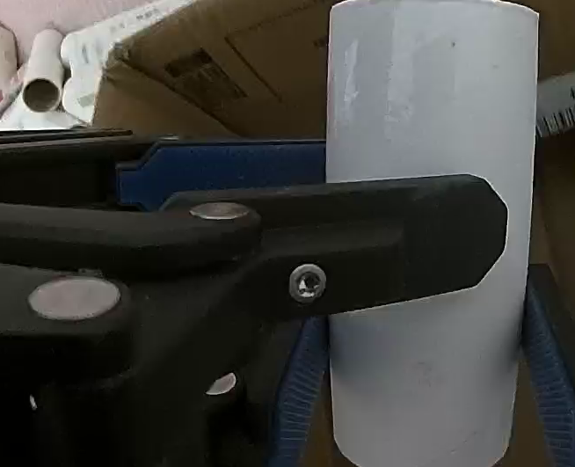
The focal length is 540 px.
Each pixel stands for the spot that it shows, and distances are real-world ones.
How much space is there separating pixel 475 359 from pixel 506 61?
60mm

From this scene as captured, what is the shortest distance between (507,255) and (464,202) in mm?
25

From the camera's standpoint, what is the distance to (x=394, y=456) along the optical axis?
112 millimetres

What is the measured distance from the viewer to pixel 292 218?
0.074 meters

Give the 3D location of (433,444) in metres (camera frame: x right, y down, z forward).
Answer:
(0.029, 0.046, 0.107)

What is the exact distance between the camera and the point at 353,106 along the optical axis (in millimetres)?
103

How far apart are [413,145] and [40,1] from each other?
0.613 metres

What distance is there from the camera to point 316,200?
74 millimetres

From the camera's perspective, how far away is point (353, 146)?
10.4 centimetres

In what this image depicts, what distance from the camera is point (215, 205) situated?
7.0 centimetres

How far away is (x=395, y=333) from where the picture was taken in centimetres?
10.4

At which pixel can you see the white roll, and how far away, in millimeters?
[432, 159], 96 millimeters

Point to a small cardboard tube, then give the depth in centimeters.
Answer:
(45, 76), 47.7 centimeters

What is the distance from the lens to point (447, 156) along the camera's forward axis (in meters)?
0.096

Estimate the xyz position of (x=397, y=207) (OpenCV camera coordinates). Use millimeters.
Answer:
(16, -4, 79)
